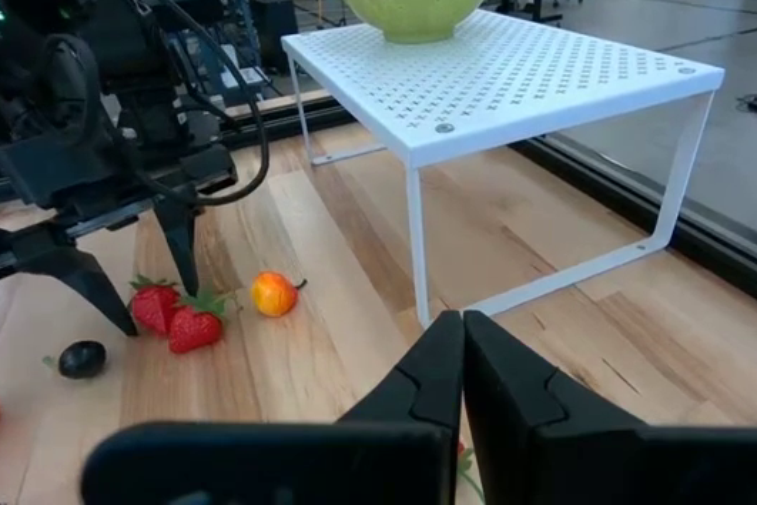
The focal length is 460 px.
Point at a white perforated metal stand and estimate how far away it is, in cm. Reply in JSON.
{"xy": [523, 79], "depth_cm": 30.1}
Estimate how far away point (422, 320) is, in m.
0.307
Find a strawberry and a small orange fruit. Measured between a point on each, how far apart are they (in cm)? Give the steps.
Strawberry: pixel (194, 325), depth ~ 30.2 cm
Small orange fruit: pixel (273, 291), depth ~ 32.6 cm
Difference across the image ~ 4.9 cm
Depth difference = 32.6 - 30.2 = 2.4 cm
Total distance = sqrt(difference across the image**2 + depth difference**2) = sqrt(4.9**2 + 2.4**2) = 5.5 cm
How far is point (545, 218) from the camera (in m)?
0.417
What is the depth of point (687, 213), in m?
0.369
